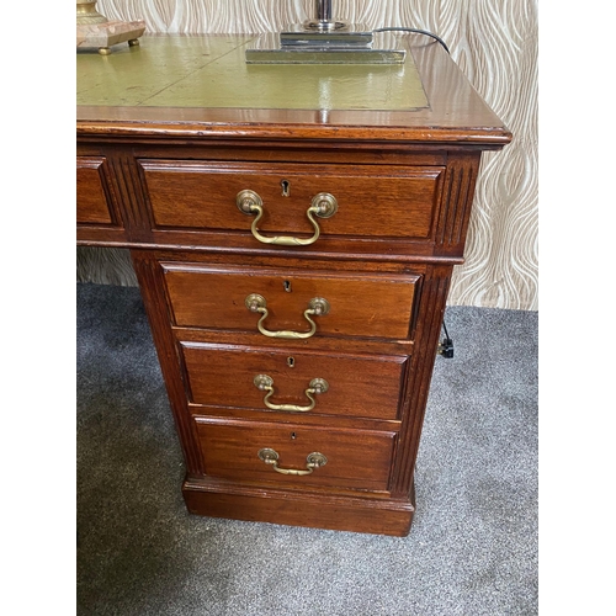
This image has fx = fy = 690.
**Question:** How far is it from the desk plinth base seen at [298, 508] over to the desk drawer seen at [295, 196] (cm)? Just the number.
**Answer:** 56.8

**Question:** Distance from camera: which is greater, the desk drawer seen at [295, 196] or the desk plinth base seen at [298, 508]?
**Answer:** desk plinth base

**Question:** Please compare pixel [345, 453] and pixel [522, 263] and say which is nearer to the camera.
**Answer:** pixel [345, 453]

